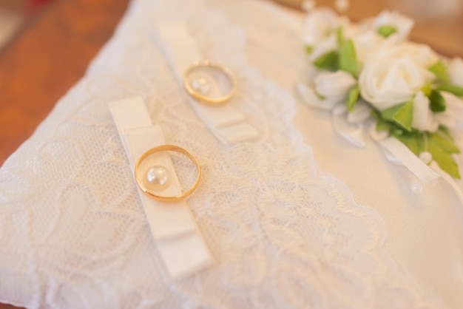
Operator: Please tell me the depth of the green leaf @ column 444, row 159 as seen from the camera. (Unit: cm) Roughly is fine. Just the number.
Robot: 22
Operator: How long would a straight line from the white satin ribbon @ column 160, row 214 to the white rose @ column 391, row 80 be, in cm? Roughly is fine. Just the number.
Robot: 10
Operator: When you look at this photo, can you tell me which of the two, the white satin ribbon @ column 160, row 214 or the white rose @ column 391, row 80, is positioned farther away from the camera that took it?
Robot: white rose
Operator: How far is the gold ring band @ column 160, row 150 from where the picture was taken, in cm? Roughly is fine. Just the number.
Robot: 21
